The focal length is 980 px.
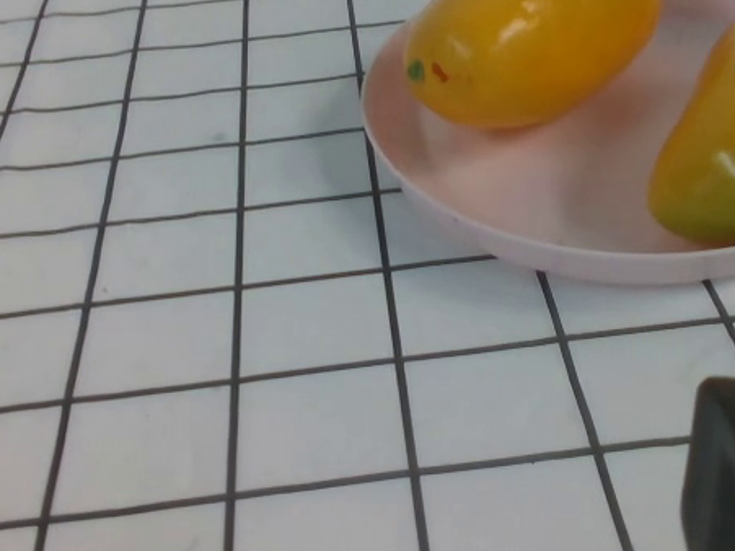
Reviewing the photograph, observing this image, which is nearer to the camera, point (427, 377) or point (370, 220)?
point (427, 377)

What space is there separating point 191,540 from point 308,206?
132 millimetres

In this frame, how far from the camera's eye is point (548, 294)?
0.989 ft

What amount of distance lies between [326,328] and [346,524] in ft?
0.226

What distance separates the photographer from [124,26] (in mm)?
459

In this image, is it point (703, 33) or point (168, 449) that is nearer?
point (168, 449)

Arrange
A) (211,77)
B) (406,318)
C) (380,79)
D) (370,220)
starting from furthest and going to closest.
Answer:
(211,77) > (380,79) > (370,220) > (406,318)

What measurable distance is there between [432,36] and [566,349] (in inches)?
4.37

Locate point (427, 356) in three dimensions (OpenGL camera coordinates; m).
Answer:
(0.018, -0.024, -0.289)

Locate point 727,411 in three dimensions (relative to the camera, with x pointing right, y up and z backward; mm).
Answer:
(37, -14, -101)

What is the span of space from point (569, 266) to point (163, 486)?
5.15 inches

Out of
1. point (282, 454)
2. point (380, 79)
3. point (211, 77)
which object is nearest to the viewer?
point (282, 454)

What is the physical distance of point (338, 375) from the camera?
28.8 centimetres

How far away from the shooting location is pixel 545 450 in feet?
0.854

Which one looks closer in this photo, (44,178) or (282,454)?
(282,454)

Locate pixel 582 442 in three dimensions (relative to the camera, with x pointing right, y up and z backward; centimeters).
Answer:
(5.7, -4.4, -26.1)

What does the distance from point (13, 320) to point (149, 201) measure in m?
0.066

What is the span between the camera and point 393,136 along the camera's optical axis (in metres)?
0.354

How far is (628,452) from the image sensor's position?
25.7 centimetres

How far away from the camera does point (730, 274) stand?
29.0cm

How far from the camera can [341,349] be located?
0.295 meters

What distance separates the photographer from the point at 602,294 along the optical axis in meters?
0.299
